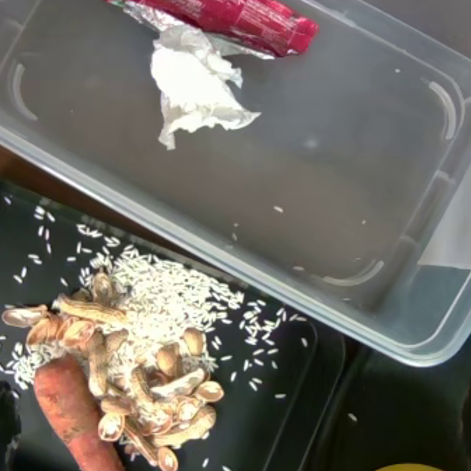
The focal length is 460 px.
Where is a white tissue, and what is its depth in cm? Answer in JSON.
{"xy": [192, 72], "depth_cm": 25.8}
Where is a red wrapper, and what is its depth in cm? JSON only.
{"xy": [236, 13], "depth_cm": 29.5}
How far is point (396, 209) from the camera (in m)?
0.295
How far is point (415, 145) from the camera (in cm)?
29.7
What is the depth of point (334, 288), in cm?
29.1
